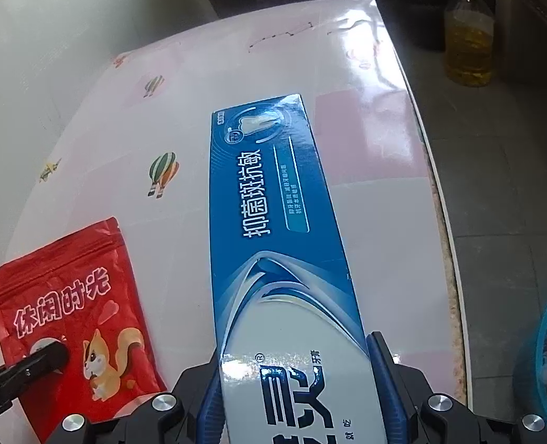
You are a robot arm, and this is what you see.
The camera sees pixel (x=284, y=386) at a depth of 0.072 metres.
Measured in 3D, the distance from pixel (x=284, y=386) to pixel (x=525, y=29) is 1.069 metres.
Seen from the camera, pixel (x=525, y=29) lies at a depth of 0.590 metres.
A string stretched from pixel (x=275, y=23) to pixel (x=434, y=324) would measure 0.386 metres.
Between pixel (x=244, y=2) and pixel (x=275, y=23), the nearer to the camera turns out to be pixel (x=275, y=23).
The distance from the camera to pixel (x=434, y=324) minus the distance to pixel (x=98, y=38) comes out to -0.522 metres.
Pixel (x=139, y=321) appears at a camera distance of 0.183 metres.
